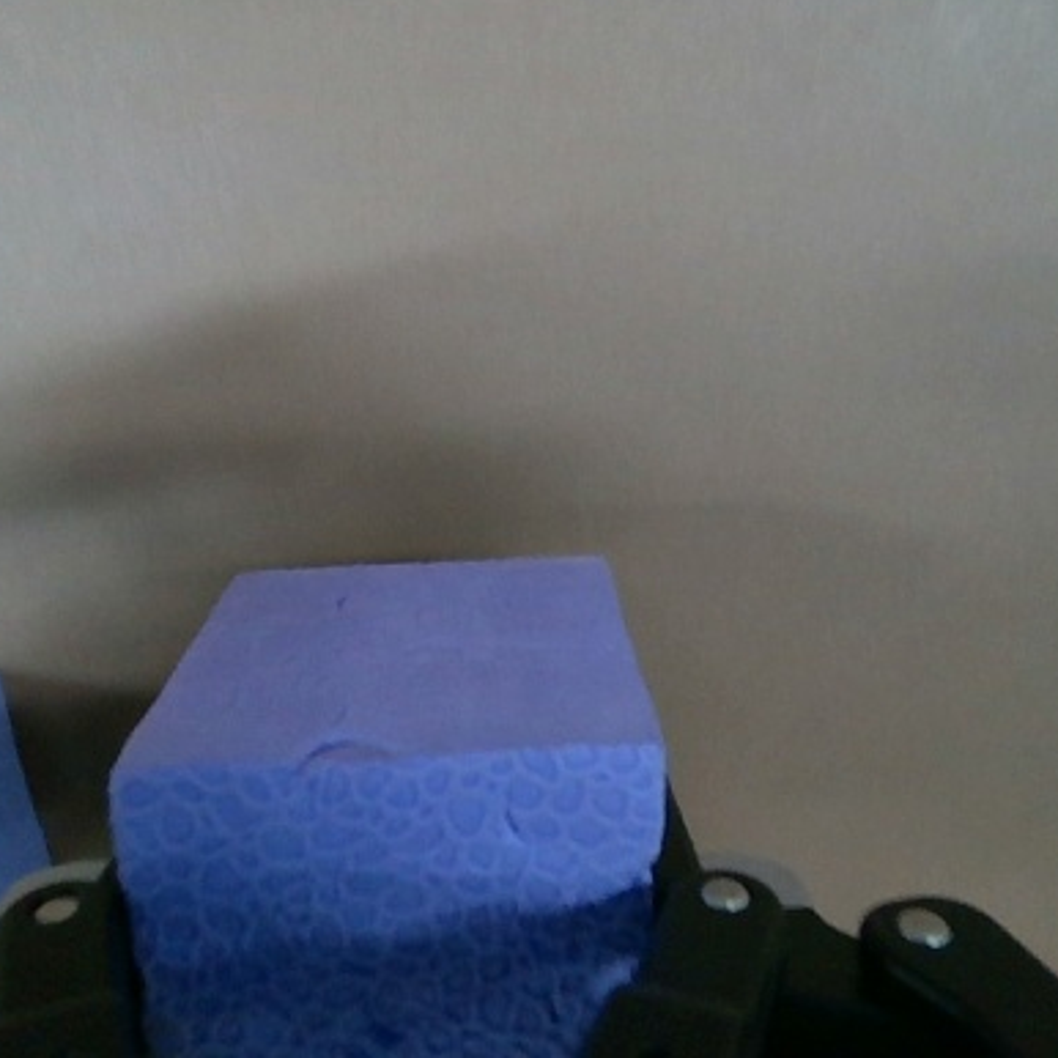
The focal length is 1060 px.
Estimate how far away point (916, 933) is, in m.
0.104
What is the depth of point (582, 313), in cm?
23.3
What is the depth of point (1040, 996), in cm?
9.5
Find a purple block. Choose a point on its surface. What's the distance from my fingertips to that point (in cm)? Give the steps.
Where the fingertips would meet: pixel (421, 790), depth ≈ 16.4 cm
Purple block: pixel (390, 782), depth ≈ 10.8 cm
Ahead = object depth - fingertip depth = 10.8 - 16.4 = -5.6 cm
Right of the fingertips ≈ 0.1 cm
Down from the fingertips ≈ -2.1 cm
Straight-line distance = sqrt(ahead^2 + right^2 + down^2) = sqrt((-5.6)^2 + 0.1^2 + (-2.1)^2) = 6.0 cm
